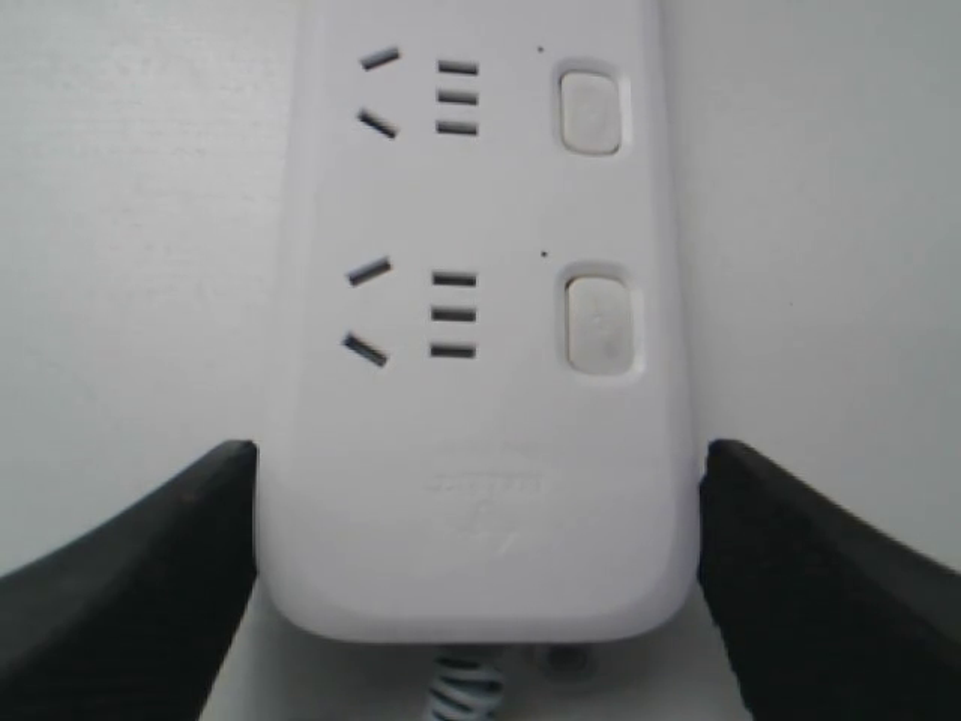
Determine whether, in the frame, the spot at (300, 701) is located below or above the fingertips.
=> below
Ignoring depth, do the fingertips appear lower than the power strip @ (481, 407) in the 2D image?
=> yes
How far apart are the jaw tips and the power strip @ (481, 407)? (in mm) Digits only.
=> 21
